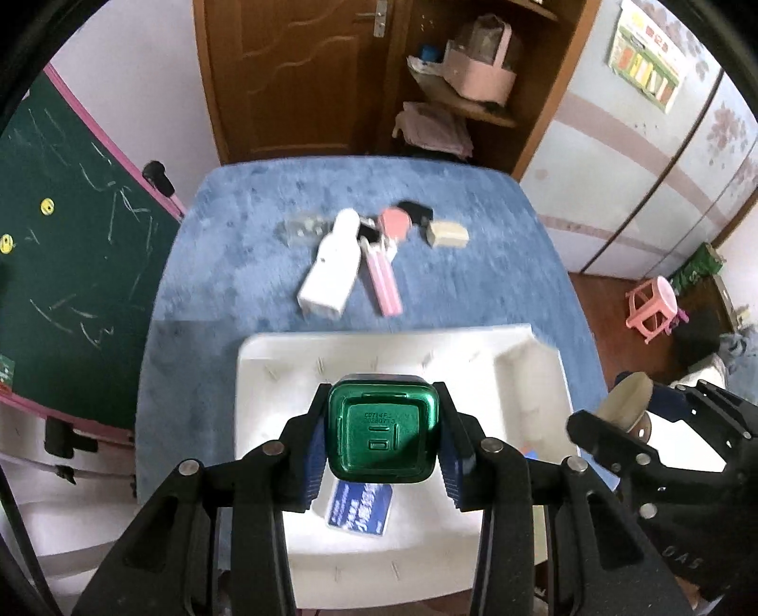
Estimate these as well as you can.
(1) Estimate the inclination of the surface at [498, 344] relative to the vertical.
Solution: approx. 2°
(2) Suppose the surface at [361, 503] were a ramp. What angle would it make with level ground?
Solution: approx. 1°
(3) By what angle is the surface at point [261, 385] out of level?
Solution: approx. 86°
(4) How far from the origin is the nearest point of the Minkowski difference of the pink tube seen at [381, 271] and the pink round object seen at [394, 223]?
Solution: approx. 0.029 m
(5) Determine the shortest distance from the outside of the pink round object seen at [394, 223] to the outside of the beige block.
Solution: approx. 0.030 m
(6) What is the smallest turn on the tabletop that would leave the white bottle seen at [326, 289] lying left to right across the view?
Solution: approx. 78°
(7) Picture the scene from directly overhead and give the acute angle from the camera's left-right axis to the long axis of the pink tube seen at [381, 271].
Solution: approx. 72°
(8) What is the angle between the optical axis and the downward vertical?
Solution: approx. 29°
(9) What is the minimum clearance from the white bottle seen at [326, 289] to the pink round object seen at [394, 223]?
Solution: approx. 0.032 m
